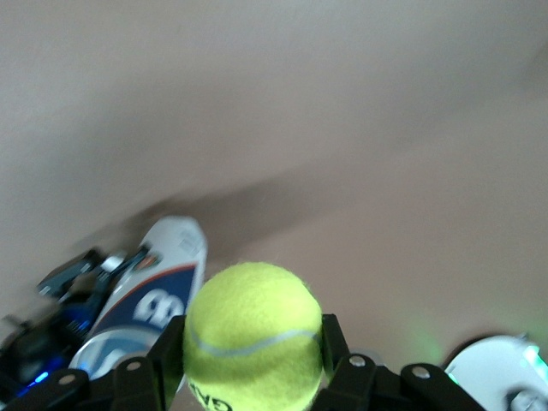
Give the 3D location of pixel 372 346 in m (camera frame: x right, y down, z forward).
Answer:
(0.167, 0.240, 0.568)

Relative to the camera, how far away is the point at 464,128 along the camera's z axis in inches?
15.86

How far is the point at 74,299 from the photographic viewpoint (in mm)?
330

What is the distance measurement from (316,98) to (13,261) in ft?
1.376

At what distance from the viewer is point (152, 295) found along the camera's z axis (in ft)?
0.910

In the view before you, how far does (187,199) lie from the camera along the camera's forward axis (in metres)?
0.401

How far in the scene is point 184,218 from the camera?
412 mm

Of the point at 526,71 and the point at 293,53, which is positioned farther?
the point at 526,71

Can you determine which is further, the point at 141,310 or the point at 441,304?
the point at 441,304

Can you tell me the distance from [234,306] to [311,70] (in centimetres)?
29.0

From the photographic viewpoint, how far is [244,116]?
365 mm

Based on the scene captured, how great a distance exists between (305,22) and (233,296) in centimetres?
29.7

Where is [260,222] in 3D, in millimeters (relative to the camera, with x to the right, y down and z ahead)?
(-20, 20, 428)

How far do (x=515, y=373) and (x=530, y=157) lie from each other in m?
0.358

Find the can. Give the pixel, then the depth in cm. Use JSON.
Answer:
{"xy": [148, 294], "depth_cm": 27.6}

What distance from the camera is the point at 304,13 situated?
12.83 inches

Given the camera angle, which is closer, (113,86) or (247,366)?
(247,366)

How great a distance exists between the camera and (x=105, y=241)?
1.362 feet

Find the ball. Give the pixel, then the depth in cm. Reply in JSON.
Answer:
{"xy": [252, 329], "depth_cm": 12.7}
